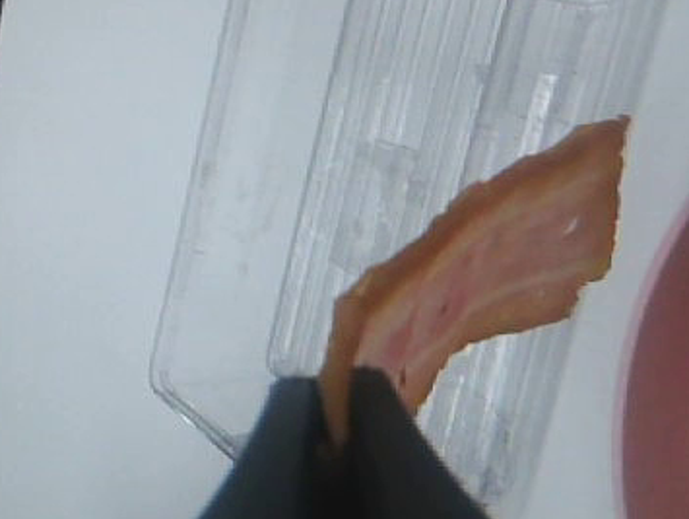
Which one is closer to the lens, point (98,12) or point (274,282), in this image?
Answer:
point (274,282)
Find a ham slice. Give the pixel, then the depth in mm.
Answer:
(507,259), 130 mm
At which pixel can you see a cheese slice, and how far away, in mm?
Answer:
not in frame
